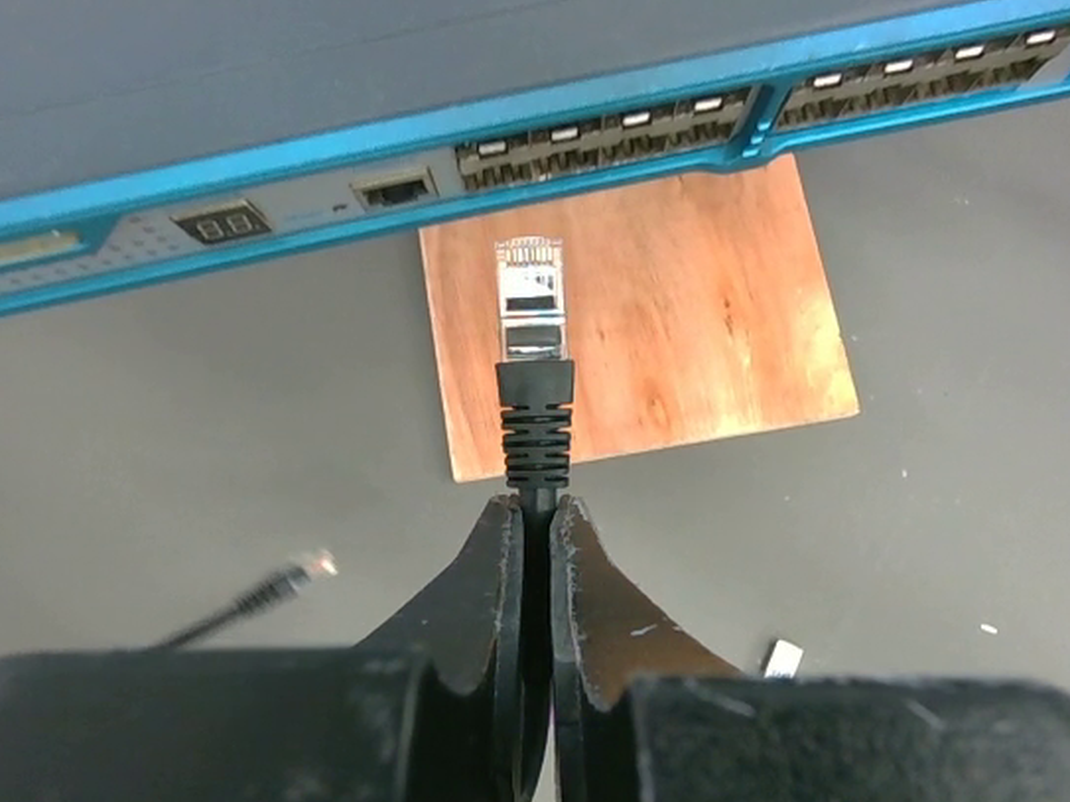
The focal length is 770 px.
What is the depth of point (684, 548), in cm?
41.1
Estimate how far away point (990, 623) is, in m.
0.403
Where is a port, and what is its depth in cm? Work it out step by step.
Location: (903, 81)
Edge pixels: (786, 103), (1061, 50)
Span in pixels = sqrt((1061 - 786)^2 + (103 - 50)^2) = 280 px
True span: about 5.7 cm
Distance from the camera = focal length * true span / span in pixels = 770 * 5.7 / 280 = 15.7 cm
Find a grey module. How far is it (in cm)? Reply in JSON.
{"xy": [58, 67], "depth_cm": 13.7}
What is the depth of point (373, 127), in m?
0.135
